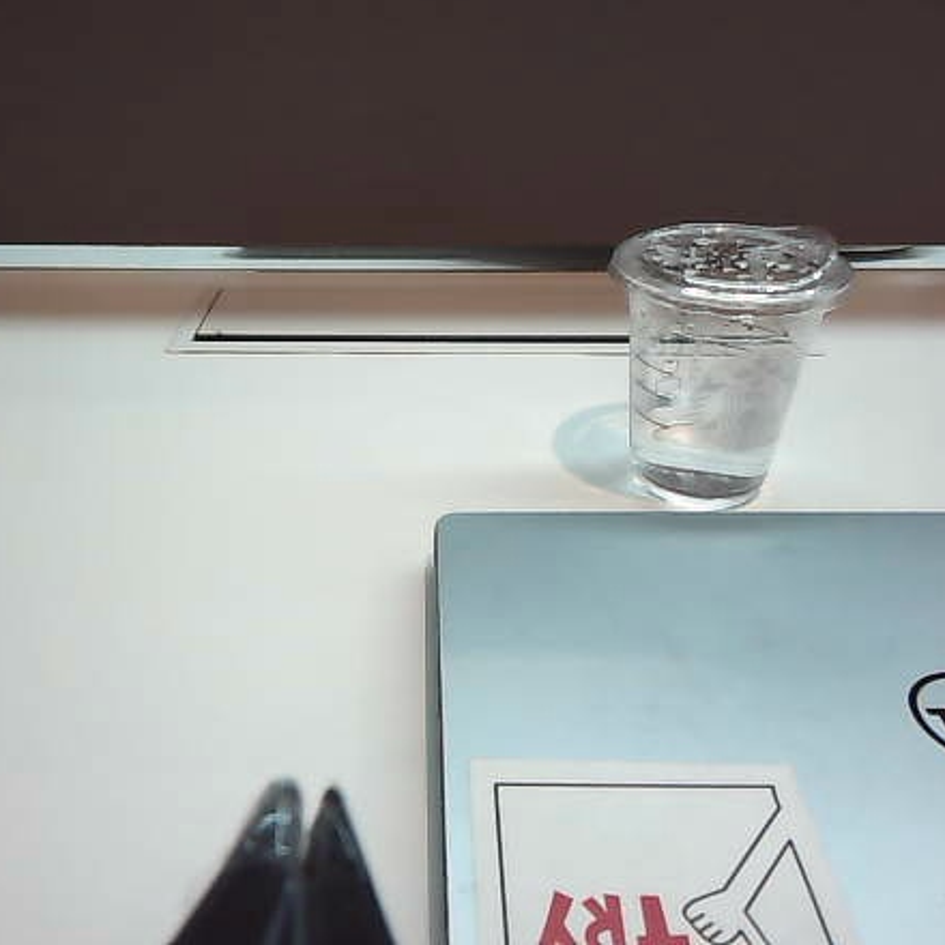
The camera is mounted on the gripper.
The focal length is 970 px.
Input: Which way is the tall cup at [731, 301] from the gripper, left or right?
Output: right
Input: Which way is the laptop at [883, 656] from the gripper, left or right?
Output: right
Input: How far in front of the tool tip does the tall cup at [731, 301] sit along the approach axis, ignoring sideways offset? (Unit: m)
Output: 0.291 meters
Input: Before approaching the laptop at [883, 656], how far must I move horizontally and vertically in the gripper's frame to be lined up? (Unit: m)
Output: right 0.166 meters; down 0.142 meters
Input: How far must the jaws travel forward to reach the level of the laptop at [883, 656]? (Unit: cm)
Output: 18.3 centimeters
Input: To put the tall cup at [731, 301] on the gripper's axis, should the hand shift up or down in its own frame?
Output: down
